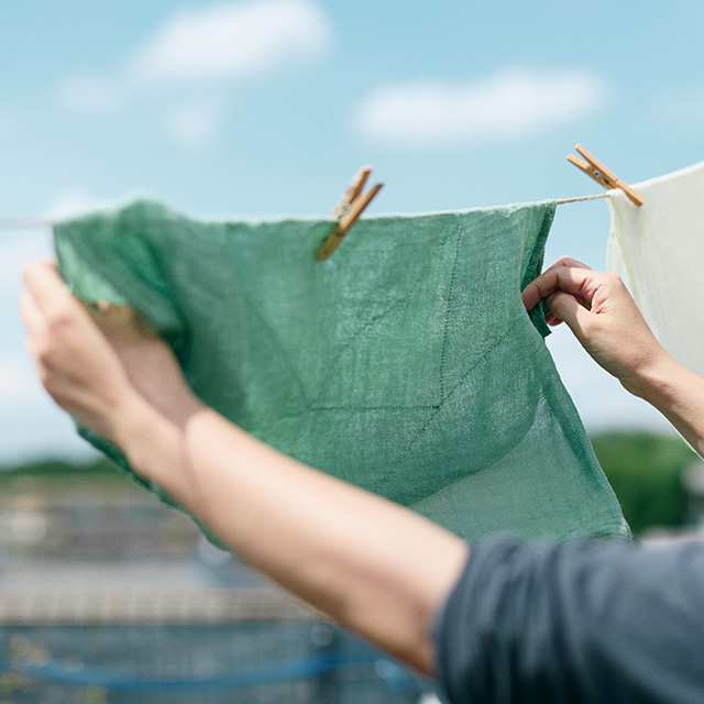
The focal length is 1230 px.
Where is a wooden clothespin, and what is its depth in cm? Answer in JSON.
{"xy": [348, 211], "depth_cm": 80.2}
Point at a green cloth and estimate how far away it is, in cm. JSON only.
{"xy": [366, 350], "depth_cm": 87.1}
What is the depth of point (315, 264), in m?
0.82
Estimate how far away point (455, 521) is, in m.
0.92
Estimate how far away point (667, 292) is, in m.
1.06
